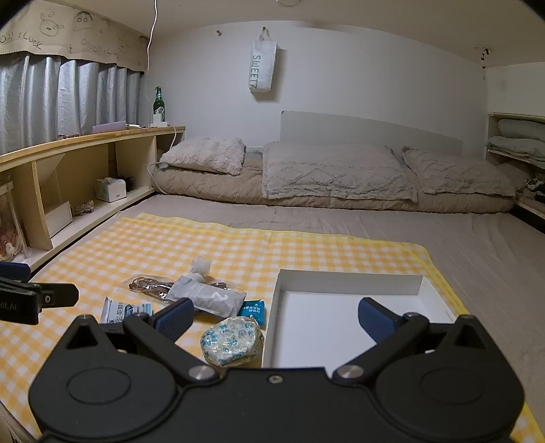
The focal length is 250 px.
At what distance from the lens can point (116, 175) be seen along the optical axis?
3.519 feet

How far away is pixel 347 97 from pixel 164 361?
1446 mm

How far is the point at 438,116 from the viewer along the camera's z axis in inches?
46.31

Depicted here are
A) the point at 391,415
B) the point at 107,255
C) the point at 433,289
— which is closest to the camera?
the point at 391,415

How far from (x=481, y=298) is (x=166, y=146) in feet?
4.652

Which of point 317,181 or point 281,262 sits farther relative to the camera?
point 317,181

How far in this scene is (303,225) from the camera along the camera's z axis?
2.779 ft

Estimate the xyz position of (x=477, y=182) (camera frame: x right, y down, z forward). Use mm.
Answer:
(1034, -285, 998)

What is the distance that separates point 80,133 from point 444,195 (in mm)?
1716

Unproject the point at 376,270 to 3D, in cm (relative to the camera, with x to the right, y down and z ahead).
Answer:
(24.2, 8.1, 58.8)

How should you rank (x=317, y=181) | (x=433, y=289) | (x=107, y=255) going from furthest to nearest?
(x=317, y=181) > (x=107, y=255) > (x=433, y=289)

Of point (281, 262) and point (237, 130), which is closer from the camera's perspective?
point (281, 262)

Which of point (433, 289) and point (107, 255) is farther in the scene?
point (107, 255)

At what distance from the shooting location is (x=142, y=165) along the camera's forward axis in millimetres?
1042

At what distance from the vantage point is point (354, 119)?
1.239 meters

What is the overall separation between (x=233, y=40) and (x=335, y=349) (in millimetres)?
1495

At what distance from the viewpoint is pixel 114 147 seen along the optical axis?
101.0 cm

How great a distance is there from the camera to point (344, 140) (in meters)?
1.291

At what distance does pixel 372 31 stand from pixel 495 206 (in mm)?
1184

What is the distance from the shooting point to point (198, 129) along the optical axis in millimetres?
1311

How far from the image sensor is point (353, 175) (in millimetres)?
1051

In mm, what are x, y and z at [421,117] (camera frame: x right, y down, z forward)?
(842, -704, 1194)

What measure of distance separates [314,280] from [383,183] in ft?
2.415
